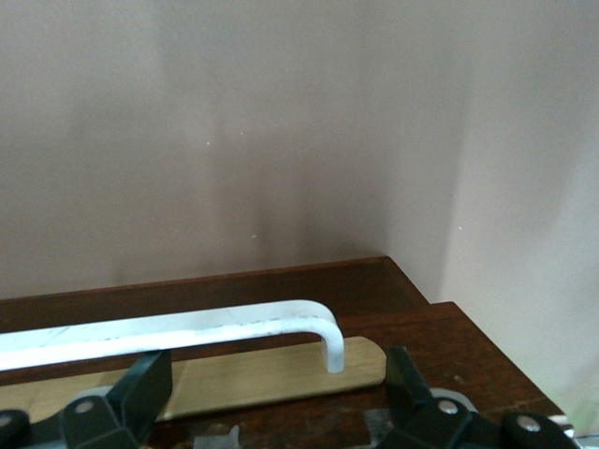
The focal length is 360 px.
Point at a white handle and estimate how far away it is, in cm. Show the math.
Position in the image: (80, 341)
Edges: (6, 333), (342, 336)
Apparent span = √((342 − 6)² + (336 − 333)²) = 336 px
Actual span ≈ 12.3 cm
Distance = focal length × actual span / apparent span = 360 × 12.3 / 336 = 13.2 cm
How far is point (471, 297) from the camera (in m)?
0.365
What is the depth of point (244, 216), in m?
0.286
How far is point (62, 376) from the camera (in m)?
0.170
